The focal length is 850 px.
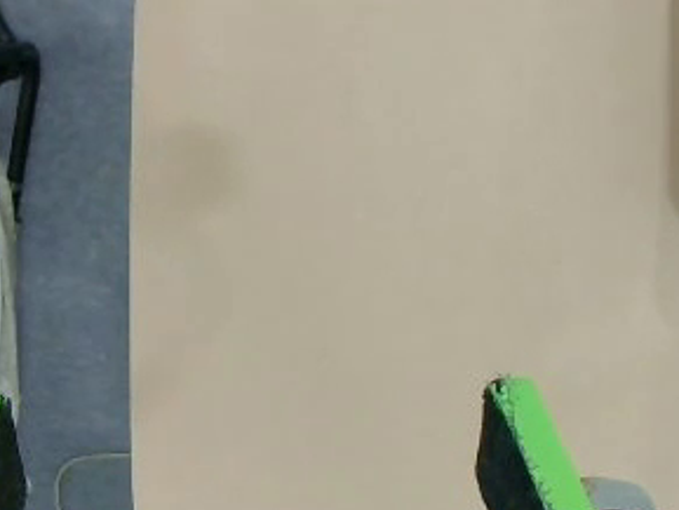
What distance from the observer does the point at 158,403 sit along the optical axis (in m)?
0.405

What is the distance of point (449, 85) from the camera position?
0.374m

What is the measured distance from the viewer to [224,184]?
377 mm

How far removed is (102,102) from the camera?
46.60 inches

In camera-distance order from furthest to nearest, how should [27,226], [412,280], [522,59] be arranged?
[27,226], [412,280], [522,59]

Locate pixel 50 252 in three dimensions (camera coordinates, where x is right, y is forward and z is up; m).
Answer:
(-0.438, 1.247, -0.001)

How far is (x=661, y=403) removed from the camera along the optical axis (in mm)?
434

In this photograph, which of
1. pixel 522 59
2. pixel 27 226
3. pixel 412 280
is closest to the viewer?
pixel 522 59

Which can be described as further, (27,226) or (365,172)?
(27,226)

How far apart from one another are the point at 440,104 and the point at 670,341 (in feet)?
0.583

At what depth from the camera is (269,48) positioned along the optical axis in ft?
1.186

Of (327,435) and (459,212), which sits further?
(327,435)

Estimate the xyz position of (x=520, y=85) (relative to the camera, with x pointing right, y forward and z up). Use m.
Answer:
(0.083, 0.377, 0.076)

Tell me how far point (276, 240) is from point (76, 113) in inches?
35.23

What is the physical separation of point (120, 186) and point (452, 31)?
938 mm

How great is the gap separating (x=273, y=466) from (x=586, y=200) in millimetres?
201

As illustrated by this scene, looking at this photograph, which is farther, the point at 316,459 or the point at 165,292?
the point at 316,459

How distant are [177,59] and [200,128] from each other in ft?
0.104

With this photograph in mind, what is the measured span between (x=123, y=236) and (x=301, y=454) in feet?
2.945

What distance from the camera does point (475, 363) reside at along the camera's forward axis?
0.415 metres

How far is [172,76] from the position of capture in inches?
14.21

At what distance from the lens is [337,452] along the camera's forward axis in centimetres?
42.2

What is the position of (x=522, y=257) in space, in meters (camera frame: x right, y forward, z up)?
(0.087, 0.401, -0.002)
